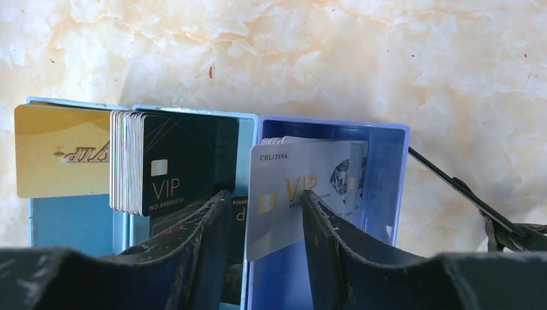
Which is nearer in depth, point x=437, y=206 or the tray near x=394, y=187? The tray near x=394, y=187 is nearer the lens.
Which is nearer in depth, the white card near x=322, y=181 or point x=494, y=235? The white card near x=322, y=181 is nearer the lens.
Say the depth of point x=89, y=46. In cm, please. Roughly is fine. About 24 cm from the camera.
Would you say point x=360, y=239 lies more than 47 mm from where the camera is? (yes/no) Yes
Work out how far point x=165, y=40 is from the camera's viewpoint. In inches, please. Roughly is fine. I'd say 9 in.
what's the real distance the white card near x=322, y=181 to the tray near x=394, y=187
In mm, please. About 37 mm.
